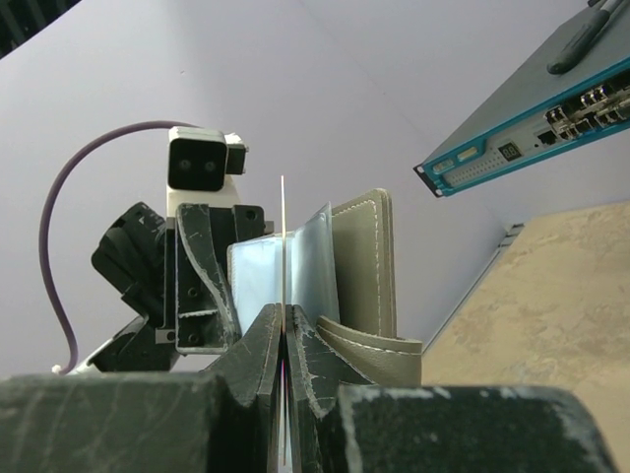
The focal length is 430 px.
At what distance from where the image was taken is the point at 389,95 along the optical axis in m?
0.890

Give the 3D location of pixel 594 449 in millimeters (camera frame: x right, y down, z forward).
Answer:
(20, 15, 31)

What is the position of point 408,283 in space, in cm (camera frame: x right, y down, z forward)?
(18.8, 9.6, 88.6)

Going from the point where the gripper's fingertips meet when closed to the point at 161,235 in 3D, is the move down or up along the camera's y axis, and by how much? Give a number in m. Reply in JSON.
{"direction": "up", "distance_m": 0.029}

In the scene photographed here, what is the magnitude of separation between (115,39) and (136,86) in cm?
9.2

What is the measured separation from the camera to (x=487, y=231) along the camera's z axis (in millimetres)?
962

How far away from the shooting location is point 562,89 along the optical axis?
29.2cm

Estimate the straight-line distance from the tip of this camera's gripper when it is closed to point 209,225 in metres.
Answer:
0.154

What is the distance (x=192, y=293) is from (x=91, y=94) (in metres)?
0.623

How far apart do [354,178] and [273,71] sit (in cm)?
26.5

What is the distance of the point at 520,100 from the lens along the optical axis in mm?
359

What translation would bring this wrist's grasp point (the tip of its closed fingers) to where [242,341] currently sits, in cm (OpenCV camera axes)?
(-0.7, -0.3, -4.6)

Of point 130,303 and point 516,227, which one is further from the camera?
point 516,227

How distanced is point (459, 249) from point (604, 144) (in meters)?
0.339

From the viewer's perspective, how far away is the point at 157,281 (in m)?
0.359

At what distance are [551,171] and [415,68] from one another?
30.3cm

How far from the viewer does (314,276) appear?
0.454 feet

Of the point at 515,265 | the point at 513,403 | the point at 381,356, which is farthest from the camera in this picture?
the point at 515,265

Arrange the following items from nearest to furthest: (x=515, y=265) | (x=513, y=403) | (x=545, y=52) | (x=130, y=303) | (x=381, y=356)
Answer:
(x=513, y=403), (x=381, y=356), (x=130, y=303), (x=545, y=52), (x=515, y=265)

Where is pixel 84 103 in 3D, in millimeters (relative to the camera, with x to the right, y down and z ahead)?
(-405, -232, 724)

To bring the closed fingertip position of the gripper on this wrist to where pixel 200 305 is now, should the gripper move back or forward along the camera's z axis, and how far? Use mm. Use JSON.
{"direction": "forward", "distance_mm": 125}

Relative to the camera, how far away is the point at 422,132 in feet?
2.973

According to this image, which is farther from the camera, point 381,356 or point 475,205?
point 475,205

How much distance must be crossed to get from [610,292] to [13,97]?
3.153 feet

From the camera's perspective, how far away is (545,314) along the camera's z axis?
2.110 feet

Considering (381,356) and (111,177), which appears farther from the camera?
(111,177)

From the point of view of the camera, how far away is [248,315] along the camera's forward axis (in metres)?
0.207
